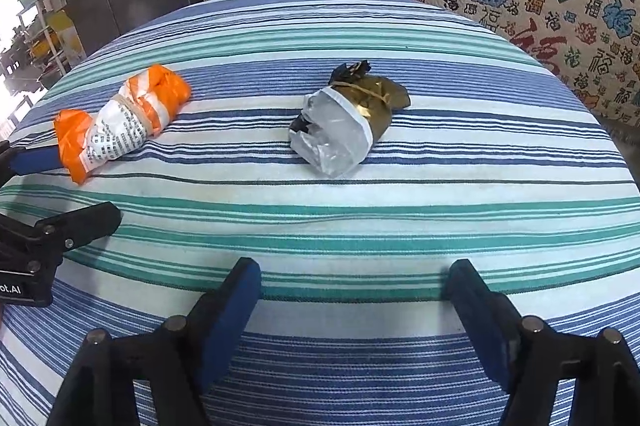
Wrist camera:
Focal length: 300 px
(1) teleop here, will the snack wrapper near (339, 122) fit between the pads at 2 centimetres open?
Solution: No
